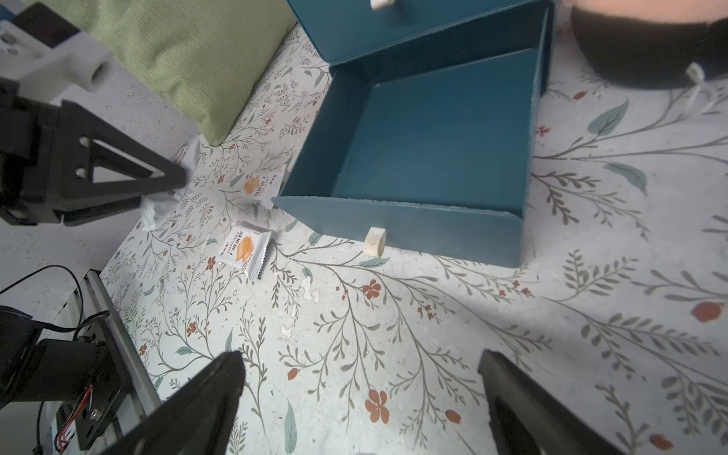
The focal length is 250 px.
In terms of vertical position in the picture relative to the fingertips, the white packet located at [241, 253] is further up.
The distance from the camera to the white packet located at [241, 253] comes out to 295 millimeters.
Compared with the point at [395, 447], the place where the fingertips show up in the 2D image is higher.
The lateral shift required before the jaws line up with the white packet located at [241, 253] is 141 millimeters left.
